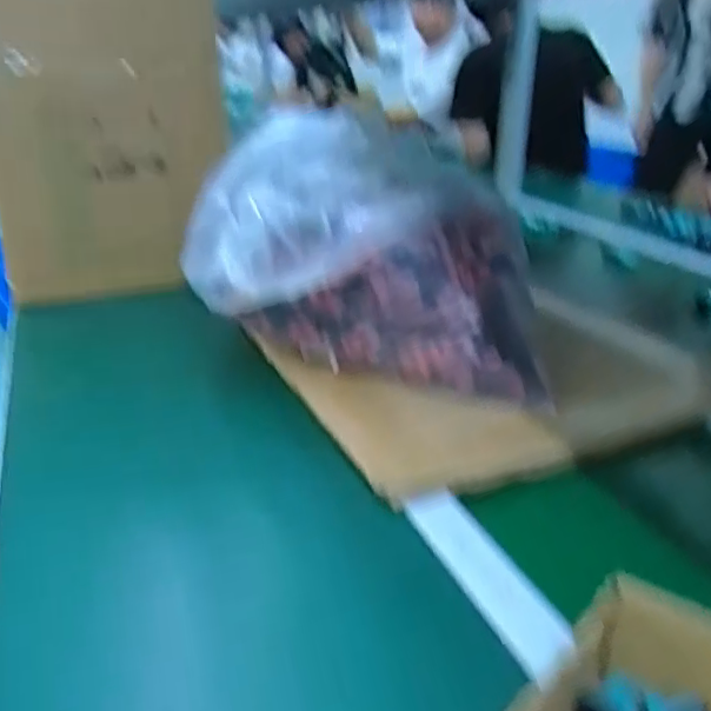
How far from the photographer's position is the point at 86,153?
1019mm

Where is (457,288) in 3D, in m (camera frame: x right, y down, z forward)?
(0.100, -0.065, 0.672)

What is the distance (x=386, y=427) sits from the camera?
727mm

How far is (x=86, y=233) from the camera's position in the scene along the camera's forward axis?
123.1cm

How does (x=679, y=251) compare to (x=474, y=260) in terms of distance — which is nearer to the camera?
(x=474, y=260)

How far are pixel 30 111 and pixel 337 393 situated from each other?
595 mm

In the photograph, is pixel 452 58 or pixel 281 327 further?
pixel 452 58

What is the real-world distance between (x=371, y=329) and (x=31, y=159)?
0.67 meters

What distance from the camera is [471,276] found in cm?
70.4

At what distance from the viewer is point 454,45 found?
247.9 centimetres

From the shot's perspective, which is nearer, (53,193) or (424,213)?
(424,213)

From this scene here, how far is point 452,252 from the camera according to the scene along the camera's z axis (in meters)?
0.69

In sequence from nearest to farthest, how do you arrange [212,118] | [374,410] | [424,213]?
[424,213], [374,410], [212,118]

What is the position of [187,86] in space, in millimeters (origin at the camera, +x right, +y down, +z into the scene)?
(-237, -381, 970)

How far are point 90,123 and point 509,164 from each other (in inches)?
40.25

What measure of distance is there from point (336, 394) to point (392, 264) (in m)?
0.16

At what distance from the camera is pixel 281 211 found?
2.128ft

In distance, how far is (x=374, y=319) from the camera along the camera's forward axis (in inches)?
26.64

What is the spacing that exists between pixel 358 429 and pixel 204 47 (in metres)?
0.54

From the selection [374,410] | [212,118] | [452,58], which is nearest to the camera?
[374,410]

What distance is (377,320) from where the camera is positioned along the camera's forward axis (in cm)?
67.8

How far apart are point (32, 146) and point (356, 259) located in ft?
2.03

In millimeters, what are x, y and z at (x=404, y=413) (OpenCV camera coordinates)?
(51, 61, 720)
